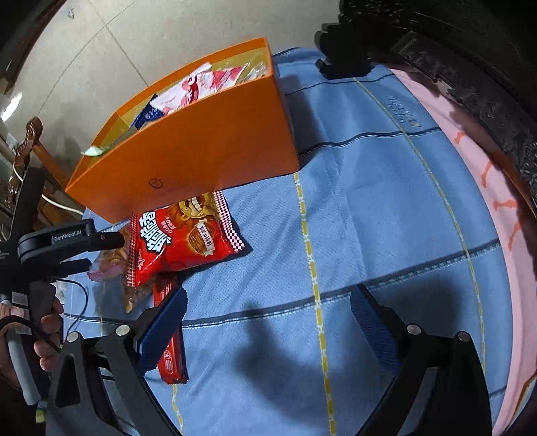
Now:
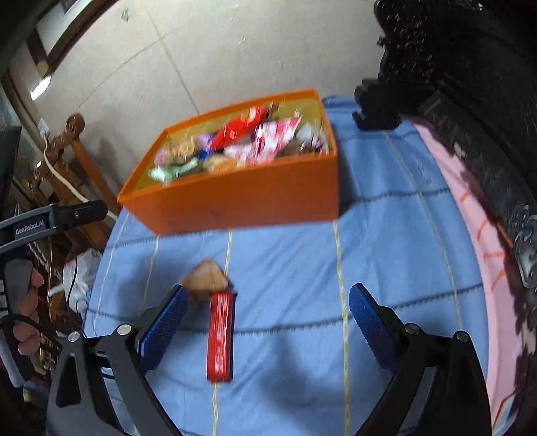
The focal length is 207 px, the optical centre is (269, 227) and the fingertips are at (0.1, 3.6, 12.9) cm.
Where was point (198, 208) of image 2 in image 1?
[136, 180]
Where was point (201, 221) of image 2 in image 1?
[146, 196]
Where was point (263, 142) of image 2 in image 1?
[197, 93]
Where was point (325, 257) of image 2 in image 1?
[286, 217]
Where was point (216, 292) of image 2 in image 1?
[160, 273]
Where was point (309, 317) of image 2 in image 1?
[270, 297]
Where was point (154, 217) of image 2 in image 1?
[100, 201]
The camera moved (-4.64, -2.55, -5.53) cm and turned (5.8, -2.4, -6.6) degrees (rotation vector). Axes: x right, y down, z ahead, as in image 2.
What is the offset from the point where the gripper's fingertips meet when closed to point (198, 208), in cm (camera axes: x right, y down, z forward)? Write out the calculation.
In image 1: (136, 180)
Lens distortion: too large to triangulate
Depth ≈ 27.4 cm
Right of the camera ≈ -9.8 cm
Down from the camera ≈ -2.7 cm
From the fingertips = (right, down, depth) - fingertips = (-9.8, -2.7, 27.4) - (0.1, 3.6, 12.9) = (-9.9, -6.3, 14.5) cm
Between the fingers? no
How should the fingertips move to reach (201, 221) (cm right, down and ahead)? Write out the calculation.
In image 1: (146, 196)
Lens distortion: too large to triangulate
Depth ≈ 30.4 cm
Right of the camera ≈ -10.4 cm
Down from the camera ≈ -1.0 cm
From the fingertips = (right, down, depth) - fingertips = (-10.4, -1.0, 30.4) - (0.1, 3.6, 12.9) = (-10.5, -4.6, 17.5) cm
Between the fingers? no
